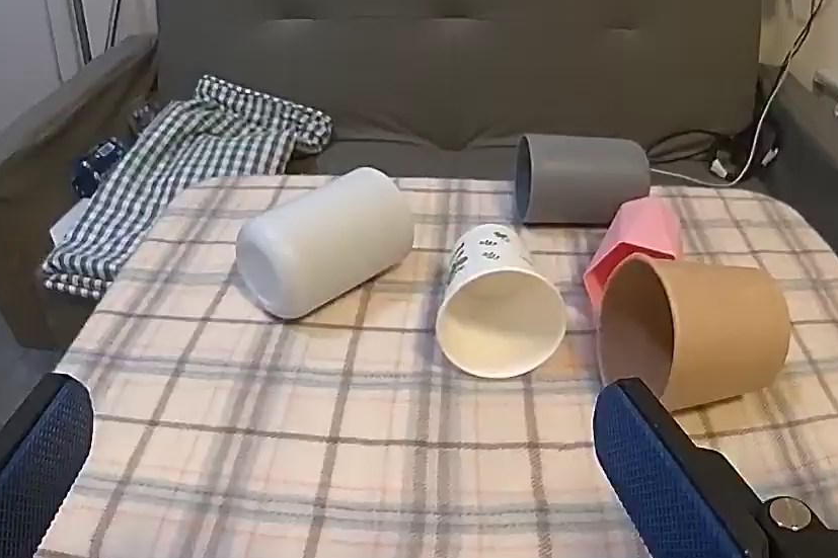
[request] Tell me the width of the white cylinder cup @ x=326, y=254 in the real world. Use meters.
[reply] I'd estimate 0.07 m.
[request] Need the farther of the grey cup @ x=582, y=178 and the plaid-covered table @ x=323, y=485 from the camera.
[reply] The grey cup is more distant.
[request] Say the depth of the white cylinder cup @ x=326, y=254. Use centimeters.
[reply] I'd estimate 38 cm.
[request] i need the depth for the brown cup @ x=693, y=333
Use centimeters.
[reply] Roughly 26 cm.
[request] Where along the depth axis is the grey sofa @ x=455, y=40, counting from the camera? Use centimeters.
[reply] Its depth is about 105 cm.
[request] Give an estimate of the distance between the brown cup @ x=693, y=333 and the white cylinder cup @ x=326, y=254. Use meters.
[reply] Around 0.22 m.
